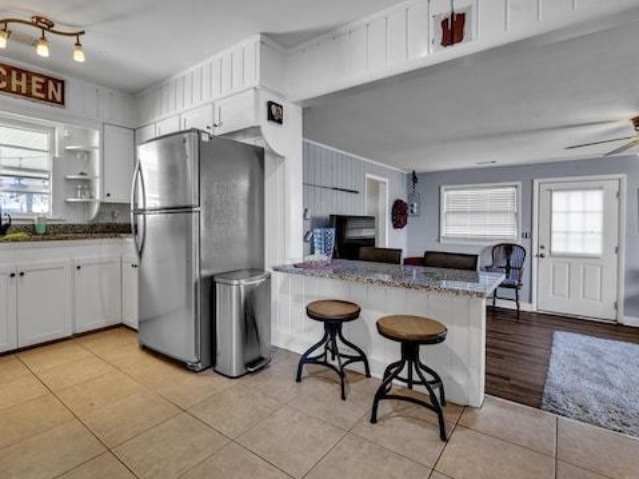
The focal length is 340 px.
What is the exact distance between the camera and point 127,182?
3.65 metres

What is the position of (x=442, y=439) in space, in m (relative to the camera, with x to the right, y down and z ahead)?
(0.63, 1.05, 1.91)

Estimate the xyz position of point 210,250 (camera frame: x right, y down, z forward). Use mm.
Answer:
(-851, 76, 2526)

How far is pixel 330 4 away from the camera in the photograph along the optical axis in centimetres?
210

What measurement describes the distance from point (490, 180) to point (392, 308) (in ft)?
15.6

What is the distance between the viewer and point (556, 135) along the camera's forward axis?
4273 millimetres

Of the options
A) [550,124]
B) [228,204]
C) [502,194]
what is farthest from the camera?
[502,194]

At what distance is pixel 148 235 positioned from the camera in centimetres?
267

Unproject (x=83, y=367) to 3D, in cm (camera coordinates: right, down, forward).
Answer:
(-186, 100, 253)

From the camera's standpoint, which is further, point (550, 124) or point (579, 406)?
point (550, 124)

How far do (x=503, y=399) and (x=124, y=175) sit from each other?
160 inches

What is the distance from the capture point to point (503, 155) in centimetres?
538

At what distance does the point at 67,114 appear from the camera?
313 centimetres

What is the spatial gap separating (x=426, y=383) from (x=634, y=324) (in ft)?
15.8

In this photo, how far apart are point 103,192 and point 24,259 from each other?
1016 millimetres

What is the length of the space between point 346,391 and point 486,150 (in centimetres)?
416

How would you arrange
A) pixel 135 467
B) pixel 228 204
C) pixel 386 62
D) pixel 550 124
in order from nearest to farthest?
pixel 135 467 → pixel 386 62 → pixel 228 204 → pixel 550 124

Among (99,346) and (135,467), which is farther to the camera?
(99,346)

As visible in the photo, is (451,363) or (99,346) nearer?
(451,363)

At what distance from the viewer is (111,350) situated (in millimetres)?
2868

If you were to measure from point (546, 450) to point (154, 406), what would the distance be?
86.2 inches

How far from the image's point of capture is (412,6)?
2.07 meters

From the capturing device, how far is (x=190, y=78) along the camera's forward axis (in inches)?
118
